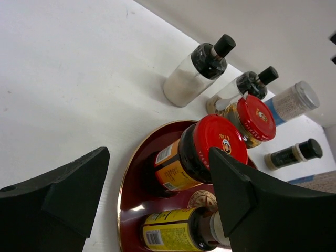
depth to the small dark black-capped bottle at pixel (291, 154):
42.7cm
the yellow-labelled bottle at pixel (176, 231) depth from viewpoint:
19.8cm
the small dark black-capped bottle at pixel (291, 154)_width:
3.7cm
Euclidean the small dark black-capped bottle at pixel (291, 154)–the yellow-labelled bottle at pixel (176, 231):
34.7cm
